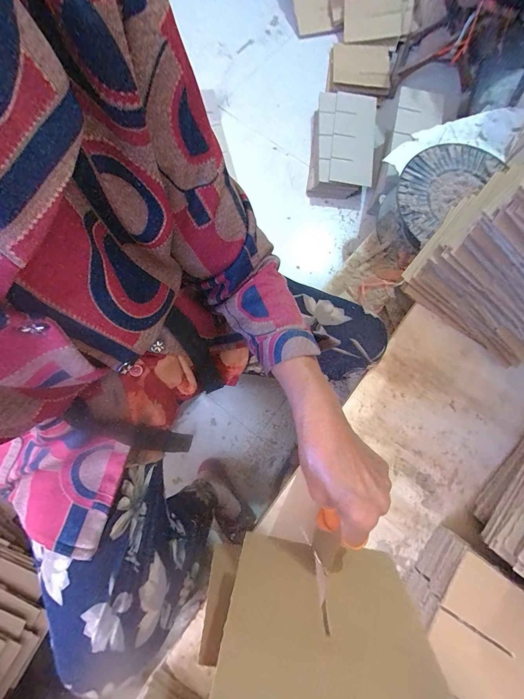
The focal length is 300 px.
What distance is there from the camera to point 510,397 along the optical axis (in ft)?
1.635

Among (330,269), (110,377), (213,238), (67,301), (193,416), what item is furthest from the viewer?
(330,269)

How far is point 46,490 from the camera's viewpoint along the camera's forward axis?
363mm

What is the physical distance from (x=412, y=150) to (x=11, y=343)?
2.976 ft

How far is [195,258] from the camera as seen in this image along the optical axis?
0.278 m

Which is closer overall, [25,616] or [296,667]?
[296,667]

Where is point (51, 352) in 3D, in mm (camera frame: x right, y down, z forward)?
(-132, 2, 186)

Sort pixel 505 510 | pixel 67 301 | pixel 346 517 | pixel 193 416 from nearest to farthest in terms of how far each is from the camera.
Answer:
pixel 67 301 < pixel 346 517 < pixel 505 510 < pixel 193 416

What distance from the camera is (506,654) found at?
36.9 cm

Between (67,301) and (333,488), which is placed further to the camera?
(333,488)

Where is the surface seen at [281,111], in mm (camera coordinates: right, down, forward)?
(65, -803, 1000)

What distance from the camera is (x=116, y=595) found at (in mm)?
343

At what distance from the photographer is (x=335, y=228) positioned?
0.937 m

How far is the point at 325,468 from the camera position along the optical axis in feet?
0.816

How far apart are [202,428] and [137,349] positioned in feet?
1.976

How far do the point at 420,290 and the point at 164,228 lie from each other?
0.467 metres

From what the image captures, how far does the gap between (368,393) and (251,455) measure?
41.6 cm

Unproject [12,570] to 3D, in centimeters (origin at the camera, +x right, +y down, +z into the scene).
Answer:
(-42.4, 37.5, 50.4)

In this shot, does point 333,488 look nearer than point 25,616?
Yes

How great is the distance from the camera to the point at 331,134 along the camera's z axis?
91.4 centimetres

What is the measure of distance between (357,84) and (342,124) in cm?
17.0

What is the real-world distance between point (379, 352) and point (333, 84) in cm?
96.8

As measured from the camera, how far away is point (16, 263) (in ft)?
0.447
